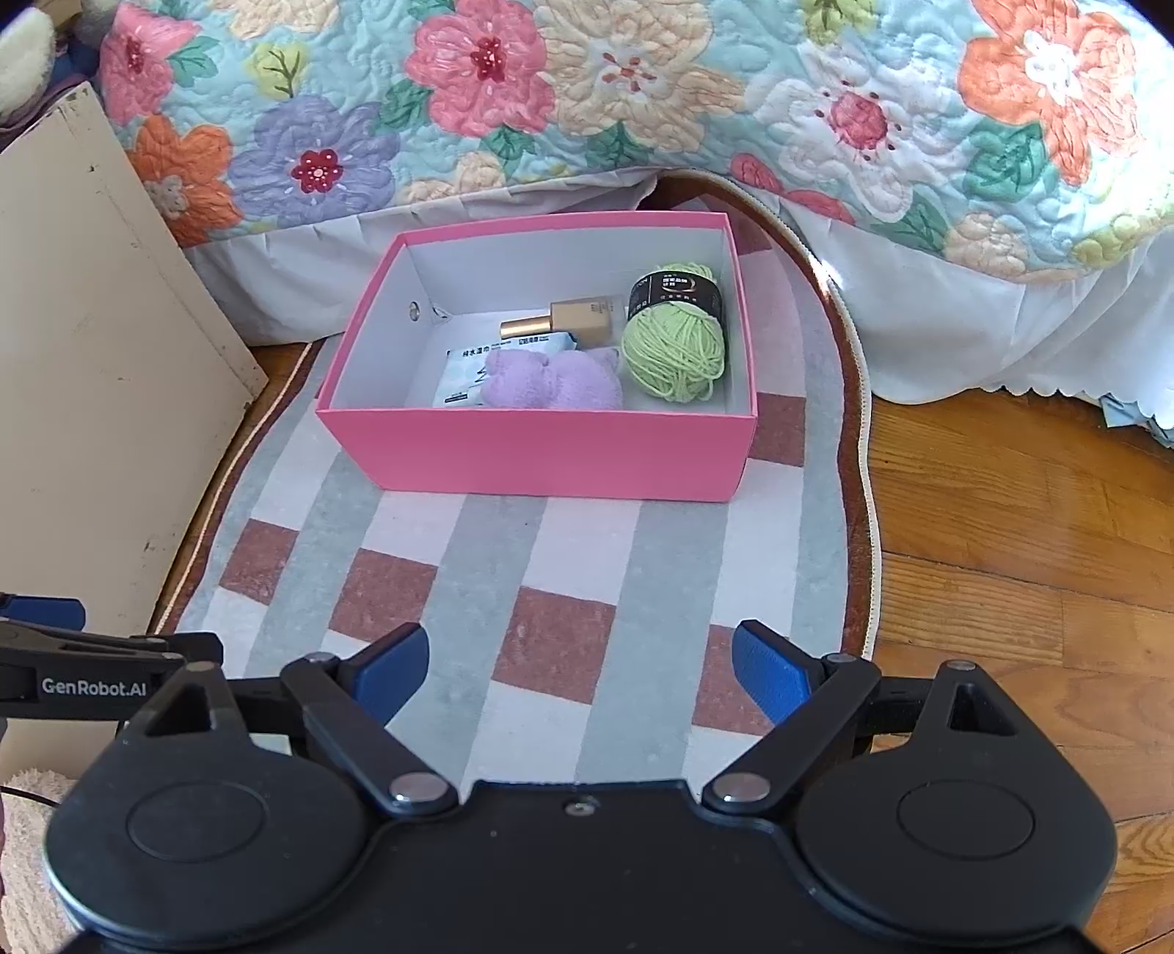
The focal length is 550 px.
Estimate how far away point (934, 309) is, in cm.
33.4
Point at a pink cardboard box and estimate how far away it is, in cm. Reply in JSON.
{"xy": [442, 289], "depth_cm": 48.6}
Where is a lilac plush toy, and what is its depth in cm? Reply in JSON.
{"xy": [523, 379], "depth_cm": 36.4}
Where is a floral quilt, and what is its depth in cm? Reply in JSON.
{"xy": [862, 137], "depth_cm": 26.2}
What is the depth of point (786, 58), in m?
0.239
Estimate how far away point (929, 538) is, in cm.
37.1
